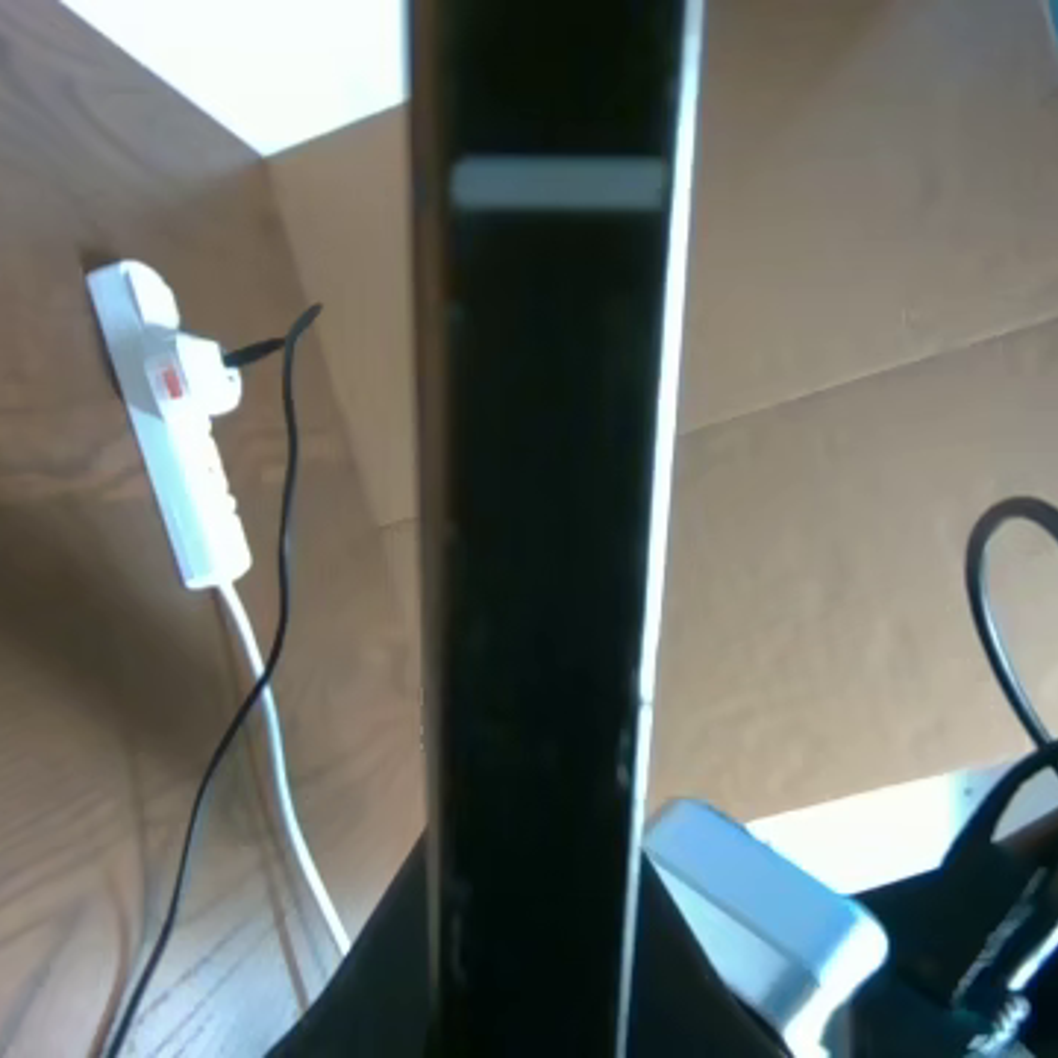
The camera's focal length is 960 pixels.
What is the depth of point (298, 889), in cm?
62.0
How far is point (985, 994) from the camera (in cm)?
19.4
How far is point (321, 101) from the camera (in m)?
0.93
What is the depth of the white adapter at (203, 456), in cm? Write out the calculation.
Real size: about 20.3 cm
Edge pixels: (140, 264), (242, 574)
Apparent size = sqrt((242 - 140)^2 + (574 - 264)^2) = 326 px
Distance = focal length * real size / apparent size = 960 * 20.3 / 326 = 59.8 cm
